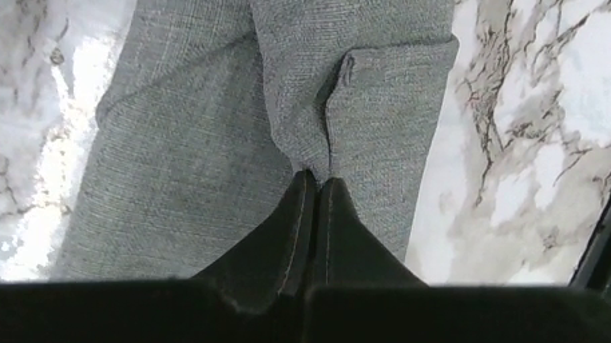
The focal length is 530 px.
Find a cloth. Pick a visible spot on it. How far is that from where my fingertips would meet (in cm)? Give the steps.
Where the fingertips would meet: at (324, 189), depth ≈ 14.9 cm
Cloth: at (338, 50), depth ≈ 13.7 cm
Forward = object depth − fingertip depth = 13.7 − 14.9 = -1.2 cm
Right of the fingertips ≈ 0.4 cm
Down from the fingertips ≈ -3.8 cm
Distance = √(forward² + right² + down²) = √((-1.2)² + 0.4² + (-3.8)²) = 4.0 cm
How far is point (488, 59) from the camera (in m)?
0.191
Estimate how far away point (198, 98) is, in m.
0.154
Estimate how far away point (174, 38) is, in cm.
14.7
